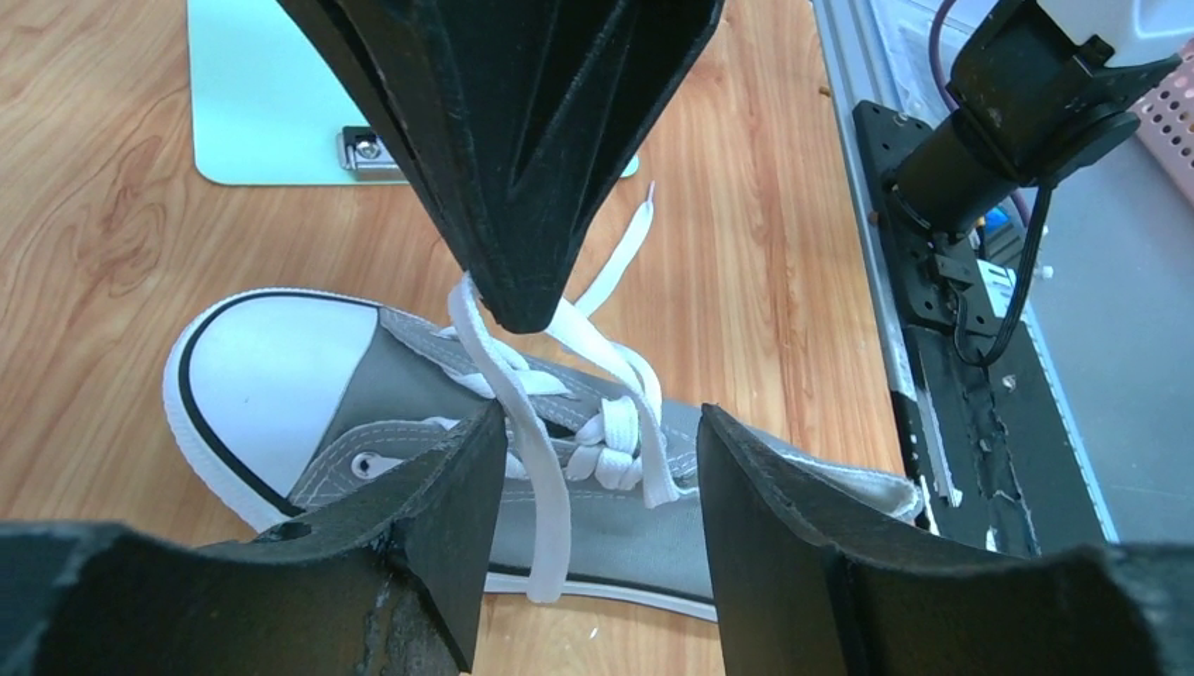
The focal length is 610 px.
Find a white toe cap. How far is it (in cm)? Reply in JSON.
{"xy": [279, 341], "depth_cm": 19.5}
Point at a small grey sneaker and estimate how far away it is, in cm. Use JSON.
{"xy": [321, 383], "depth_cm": 19.1}
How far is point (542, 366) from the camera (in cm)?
20.6
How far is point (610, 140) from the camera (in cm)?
12.3
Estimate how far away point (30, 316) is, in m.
0.214
